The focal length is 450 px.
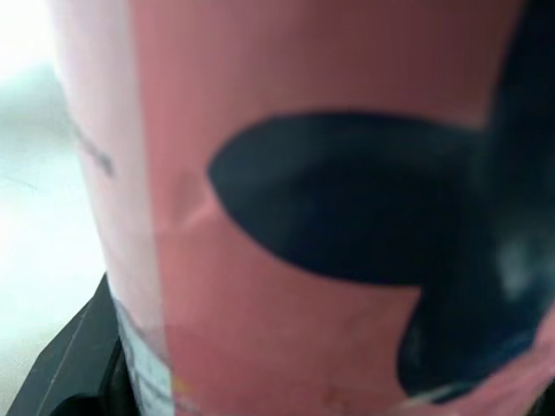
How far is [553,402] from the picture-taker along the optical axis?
0.063 meters

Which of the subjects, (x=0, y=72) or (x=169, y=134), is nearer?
(x=169, y=134)

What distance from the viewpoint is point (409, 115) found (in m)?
0.043

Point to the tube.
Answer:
[309, 224]

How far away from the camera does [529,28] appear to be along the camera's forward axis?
0.041 m

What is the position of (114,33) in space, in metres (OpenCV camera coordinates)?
(-0.017, -0.018, 0.046)

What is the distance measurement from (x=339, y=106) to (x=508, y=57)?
0.016 m

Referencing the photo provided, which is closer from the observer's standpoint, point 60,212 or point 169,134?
point 169,134

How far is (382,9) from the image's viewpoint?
0.132ft

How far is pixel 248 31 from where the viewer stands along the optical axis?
0.042m

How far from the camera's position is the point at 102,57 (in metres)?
0.047

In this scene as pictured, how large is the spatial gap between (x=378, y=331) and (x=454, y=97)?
1.06 inches

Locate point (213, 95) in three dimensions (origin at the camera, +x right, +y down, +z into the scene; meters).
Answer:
(-0.006, -0.011, 0.044)

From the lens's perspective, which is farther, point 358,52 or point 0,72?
point 0,72

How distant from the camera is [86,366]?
0.202ft

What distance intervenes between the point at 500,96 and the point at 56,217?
127 mm

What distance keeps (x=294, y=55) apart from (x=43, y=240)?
11.0 cm

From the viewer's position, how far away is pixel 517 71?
42mm
